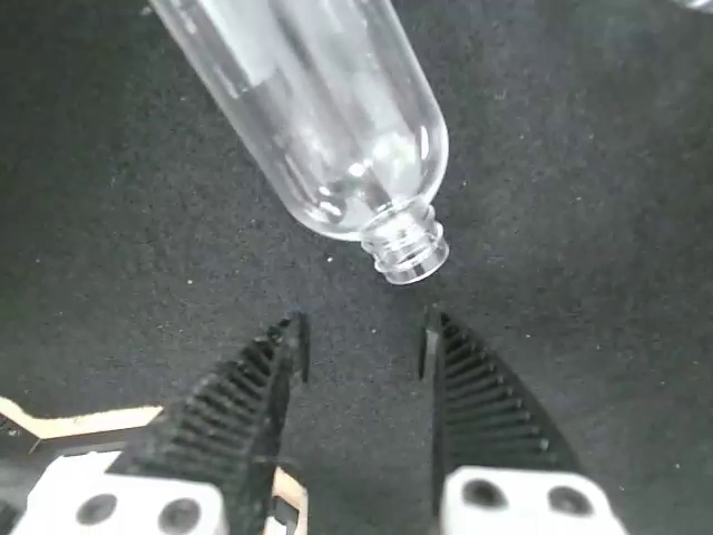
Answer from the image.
- For this image, determine the depth of the spot at pixel (412, 438).
[A] 0.37 m [B] 0.19 m [C] 0.05 m [D] 0.10 m
- [B]
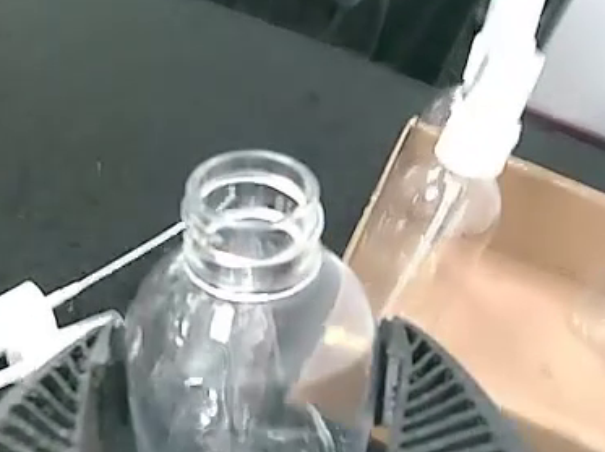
- For this image, determine the depth of the spot at pixel (565, 399).
[A] 0.35 m [B] 0.75 m [C] 0.08 m [D] 0.16 m
- [A]
